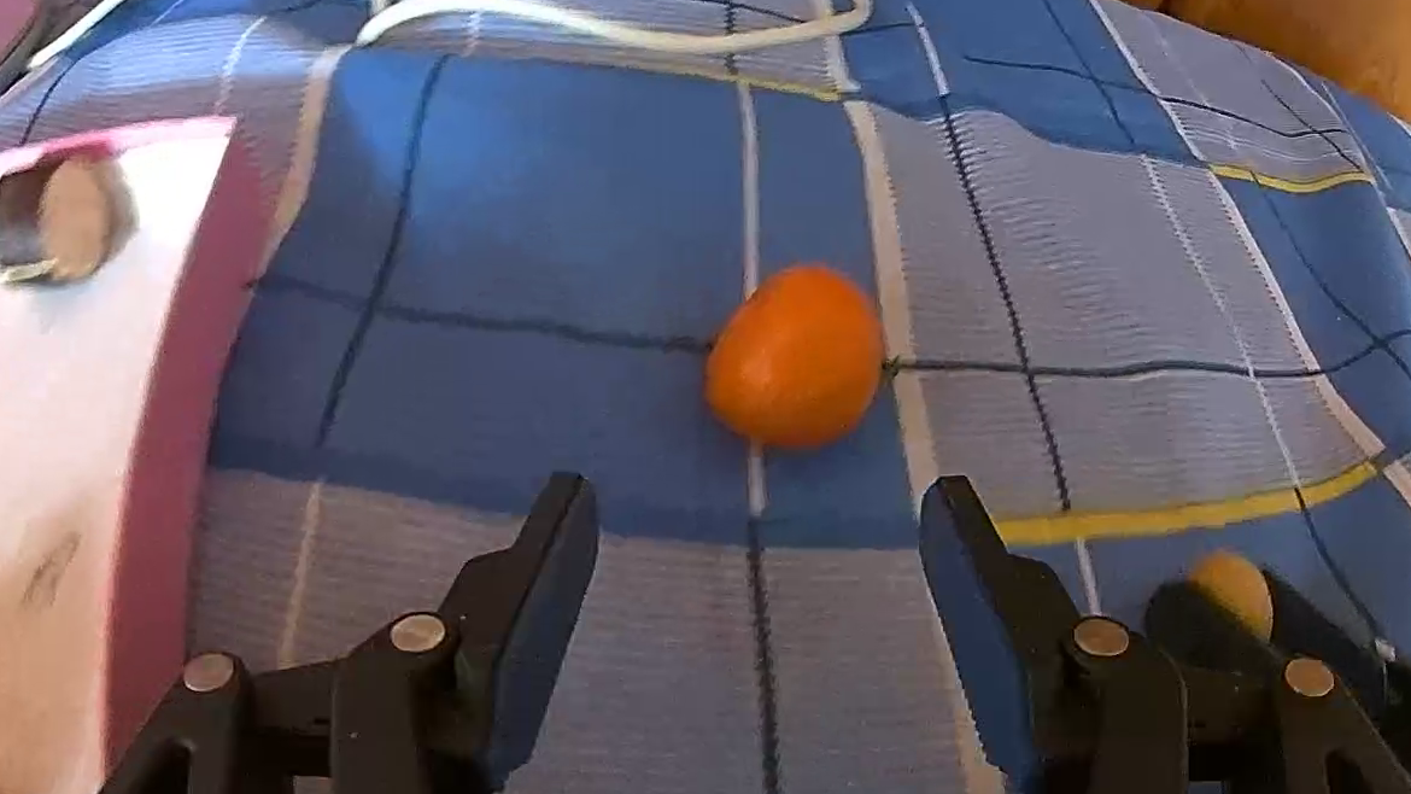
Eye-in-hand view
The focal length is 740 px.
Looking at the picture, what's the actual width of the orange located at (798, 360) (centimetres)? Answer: ~3.4 cm
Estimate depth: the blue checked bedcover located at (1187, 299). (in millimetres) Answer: ~221 mm
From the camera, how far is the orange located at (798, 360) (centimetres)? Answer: ~14.4 cm
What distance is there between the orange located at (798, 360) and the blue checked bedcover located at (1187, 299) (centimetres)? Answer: ~15.8 cm
